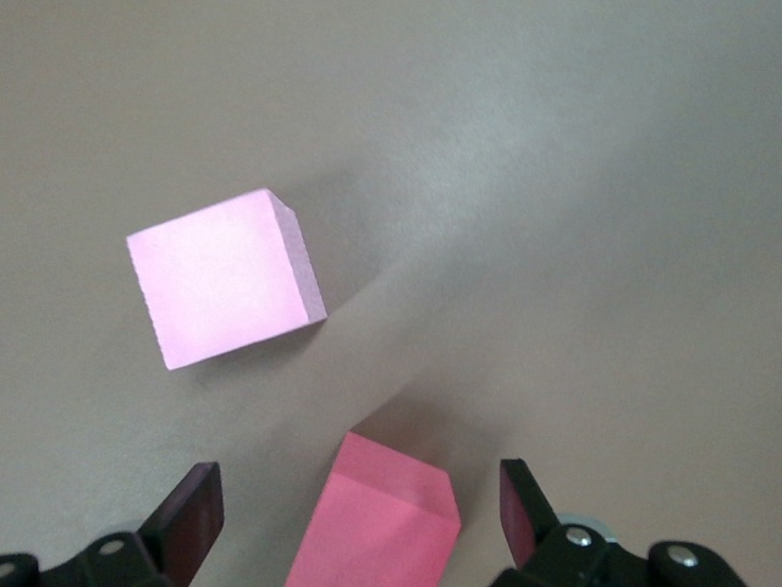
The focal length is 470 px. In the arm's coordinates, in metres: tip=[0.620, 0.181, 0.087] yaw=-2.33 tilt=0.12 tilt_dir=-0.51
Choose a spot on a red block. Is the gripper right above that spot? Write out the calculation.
Red block: at (378, 520)
Where the gripper would land: (377, 406)
Error right in the picture ~ 0.003 m
Error up in the picture ~ -0.035 m
Picture right, in the arm's axes = (cos(yaw), sin(yaw)) = (cos(-2.33), sin(-2.33)) = (-0.688, -0.725)
Picture up, in the arm's axes = (-sin(yaw), cos(yaw)) = (0.725, -0.688)
Move = error right * picture right + error up * picture up = 0.003 * (-0.688, -0.725) + (-0.035) * (0.725, -0.688) = (-0.027, 0.022) m
Target = tip + move = (0.620, 0.181) + (-0.027, 0.022) = (0.593, 0.203) m
Length of the move = sqrt((-0.027)**2 + 0.022**2) = 0.035 m
Lined up (within 0.02 m)? 0.035 >= 0.02, so no
